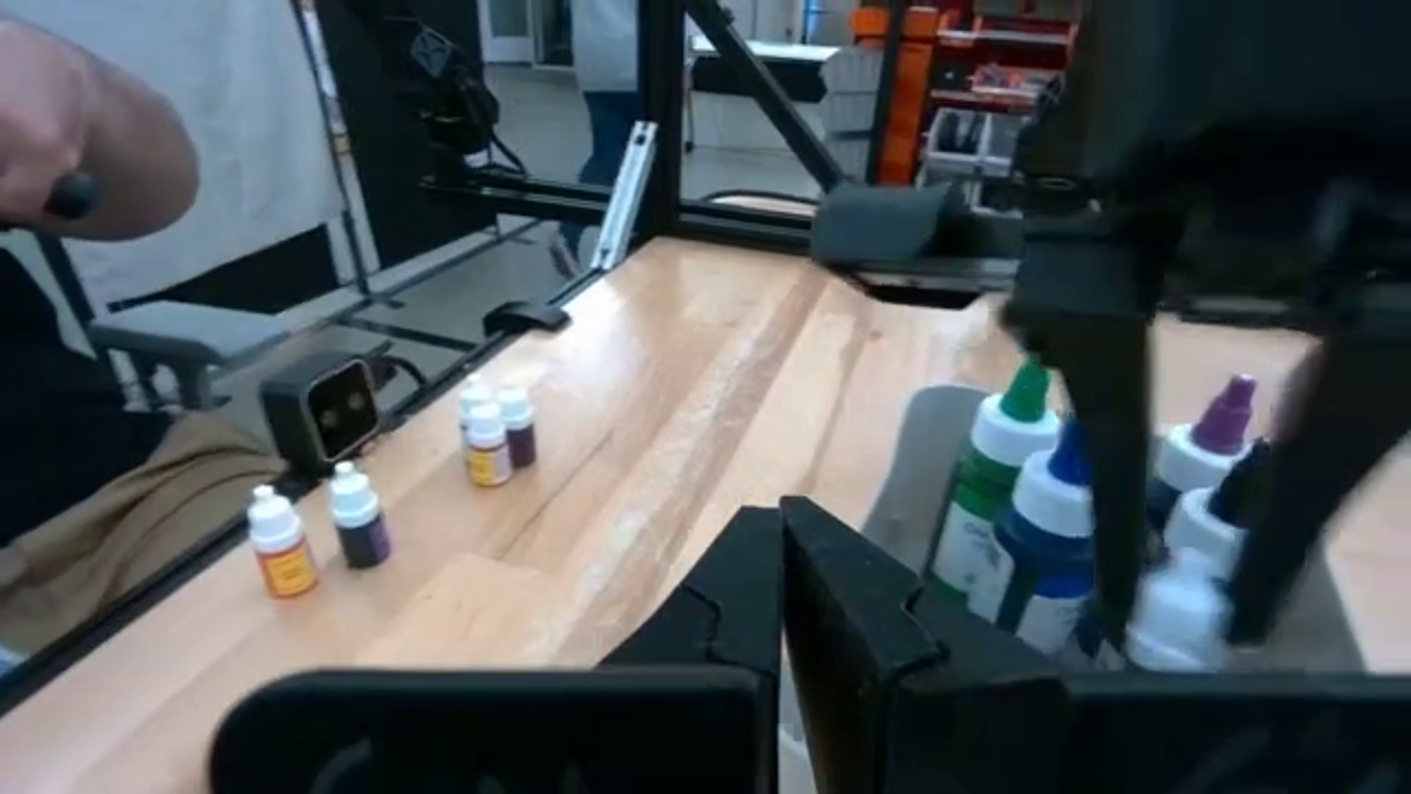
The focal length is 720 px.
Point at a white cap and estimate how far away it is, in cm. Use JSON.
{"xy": [356, 506], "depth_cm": 29.3}
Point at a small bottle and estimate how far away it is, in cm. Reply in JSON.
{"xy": [276, 528], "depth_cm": 27.7}
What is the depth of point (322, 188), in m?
2.40
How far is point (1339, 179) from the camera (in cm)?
12.4
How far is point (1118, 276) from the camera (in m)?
0.15
